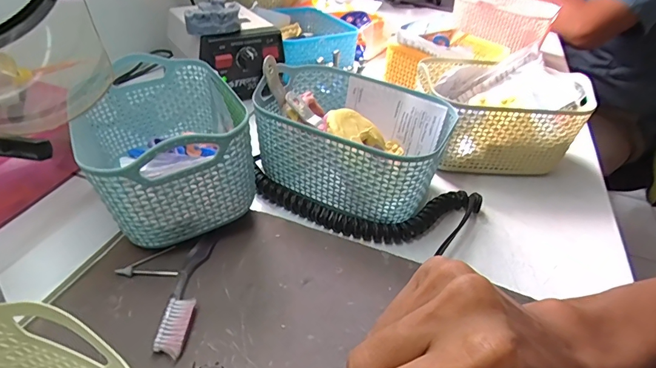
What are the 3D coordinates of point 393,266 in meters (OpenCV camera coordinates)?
(0.051, 0.065, 0.328)

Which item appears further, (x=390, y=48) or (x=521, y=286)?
(x=390, y=48)

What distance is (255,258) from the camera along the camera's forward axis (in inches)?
12.68

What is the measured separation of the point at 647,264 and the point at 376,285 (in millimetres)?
1554

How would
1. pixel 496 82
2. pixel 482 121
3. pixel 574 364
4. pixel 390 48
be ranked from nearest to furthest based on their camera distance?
1. pixel 574 364
2. pixel 482 121
3. pixel 496 82
4. pixel 390 48

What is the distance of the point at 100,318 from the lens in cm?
27.3

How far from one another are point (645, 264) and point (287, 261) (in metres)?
1.59

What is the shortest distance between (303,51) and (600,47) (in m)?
0.75

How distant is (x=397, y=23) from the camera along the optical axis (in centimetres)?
95.9

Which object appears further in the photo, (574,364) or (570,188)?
(570,188)

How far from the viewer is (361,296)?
1.001ft

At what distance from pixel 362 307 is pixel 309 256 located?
5.8 centimetres

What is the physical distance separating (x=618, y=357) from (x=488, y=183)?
250 mm

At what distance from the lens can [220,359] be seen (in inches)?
10.03

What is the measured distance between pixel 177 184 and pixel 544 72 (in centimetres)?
40.6

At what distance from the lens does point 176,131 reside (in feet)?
1.38

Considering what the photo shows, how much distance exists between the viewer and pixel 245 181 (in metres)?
0.32

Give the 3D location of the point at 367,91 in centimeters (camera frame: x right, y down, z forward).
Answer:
(3.9, -9.1, 41.4)

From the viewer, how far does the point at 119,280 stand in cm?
29.5

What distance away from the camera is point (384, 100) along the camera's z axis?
41.0cm

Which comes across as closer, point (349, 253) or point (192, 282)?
point (192, 282)

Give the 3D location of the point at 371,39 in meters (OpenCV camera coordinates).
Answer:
(0.068, -0.228, 0.659)

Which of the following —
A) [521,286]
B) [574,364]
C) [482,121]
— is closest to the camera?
[574,364]
